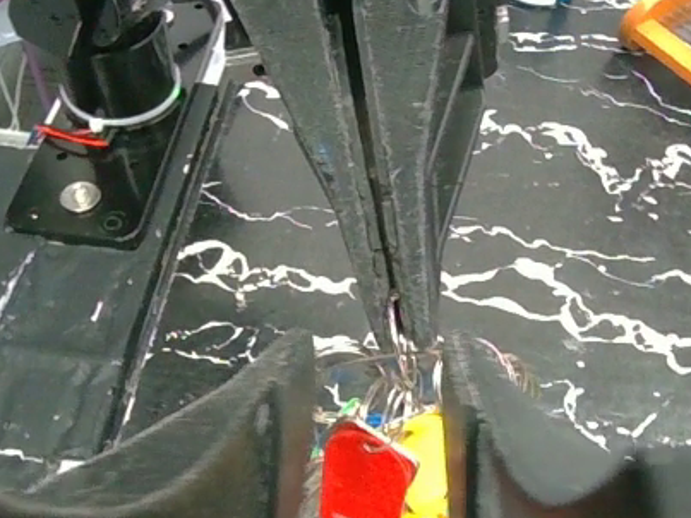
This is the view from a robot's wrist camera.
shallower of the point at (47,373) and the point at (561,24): The point at (47,373).
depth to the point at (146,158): 42 centimetres.
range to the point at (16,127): 44 centimetres.
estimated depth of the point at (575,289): 38 centimetres.
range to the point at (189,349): 36 centimetres.
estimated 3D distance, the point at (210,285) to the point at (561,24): 31 centimetres.
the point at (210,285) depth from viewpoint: 38 centimetres.
